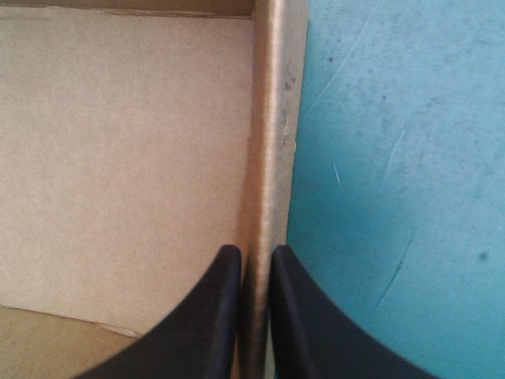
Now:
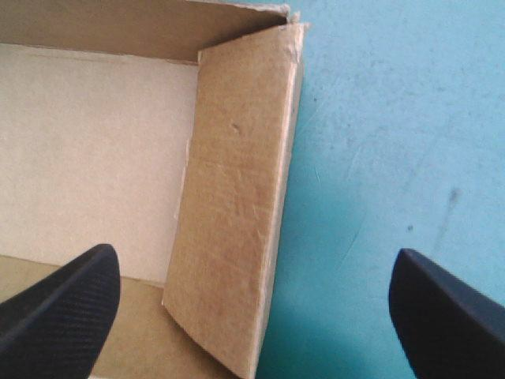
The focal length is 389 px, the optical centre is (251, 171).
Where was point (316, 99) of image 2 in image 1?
[331, 59]
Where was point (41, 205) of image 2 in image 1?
out of view
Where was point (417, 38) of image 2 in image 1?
out of view
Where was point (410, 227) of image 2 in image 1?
[483, 255]
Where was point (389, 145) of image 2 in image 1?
[449, 127]
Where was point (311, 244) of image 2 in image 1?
[330, 280]
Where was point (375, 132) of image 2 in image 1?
[426, 106]
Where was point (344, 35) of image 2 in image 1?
out of view
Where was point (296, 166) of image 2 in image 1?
[304, 165]
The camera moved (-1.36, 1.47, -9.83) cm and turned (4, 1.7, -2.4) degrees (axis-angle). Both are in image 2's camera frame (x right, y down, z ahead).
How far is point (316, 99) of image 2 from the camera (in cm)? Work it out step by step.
Match in image 1: (331, 59)
Lens distortion: small
Without the rotation = (331, 59) rotated by (-4, -1.7, 2.4) degrees = (322, 92)
Parallax in y = 92 − 99 = -7 px, too small to triangulate
Depth by eye ≈ 29.0 cm
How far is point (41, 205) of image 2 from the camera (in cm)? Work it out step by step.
Match in image 1: out of view, so can't triangulate
Depth by eye ≈ 32.1 cm
